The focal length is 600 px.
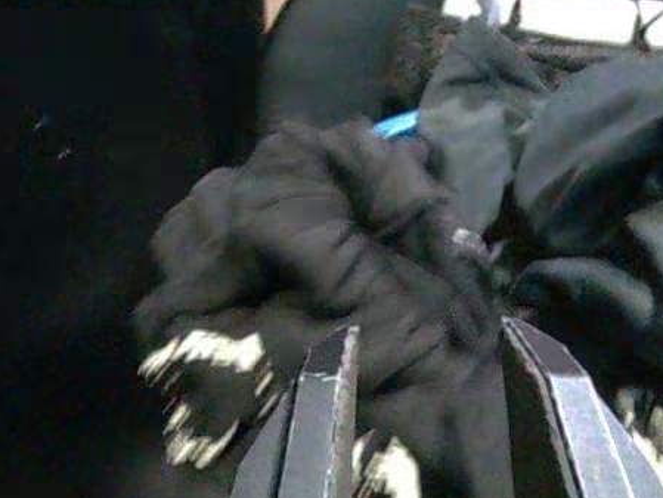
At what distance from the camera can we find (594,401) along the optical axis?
80 mm

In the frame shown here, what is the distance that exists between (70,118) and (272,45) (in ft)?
0.658

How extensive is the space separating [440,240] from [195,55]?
219mm

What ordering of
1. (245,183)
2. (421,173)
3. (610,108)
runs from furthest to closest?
1. (610,108)
2. (421,173)
3. (245,183)

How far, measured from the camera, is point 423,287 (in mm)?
191

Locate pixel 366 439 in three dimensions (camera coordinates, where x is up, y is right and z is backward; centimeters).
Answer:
(-4.8, 0.9, -15.0)

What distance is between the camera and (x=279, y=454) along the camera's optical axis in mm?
76

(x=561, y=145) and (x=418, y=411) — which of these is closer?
(x=418, y=411)

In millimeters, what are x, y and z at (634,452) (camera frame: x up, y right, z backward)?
(-25, 38, -72)

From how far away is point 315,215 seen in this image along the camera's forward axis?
173 millimetres

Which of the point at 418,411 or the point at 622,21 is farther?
the point at 622,21

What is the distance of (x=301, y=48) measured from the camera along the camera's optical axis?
0.431m

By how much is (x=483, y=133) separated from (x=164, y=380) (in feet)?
0.724

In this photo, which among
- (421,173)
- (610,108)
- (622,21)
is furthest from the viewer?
(622,21)

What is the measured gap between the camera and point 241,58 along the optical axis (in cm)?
41.5

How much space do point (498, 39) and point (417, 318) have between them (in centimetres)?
23.6

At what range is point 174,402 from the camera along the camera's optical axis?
7.24 inches

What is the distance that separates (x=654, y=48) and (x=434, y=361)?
31.7 centimetres

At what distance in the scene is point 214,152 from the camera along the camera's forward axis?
15.97 inches

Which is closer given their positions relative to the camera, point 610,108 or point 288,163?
point 288,163

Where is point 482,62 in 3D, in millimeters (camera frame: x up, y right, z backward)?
(106, 86, -342)

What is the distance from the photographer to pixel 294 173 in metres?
0.187

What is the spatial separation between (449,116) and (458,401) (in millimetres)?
217
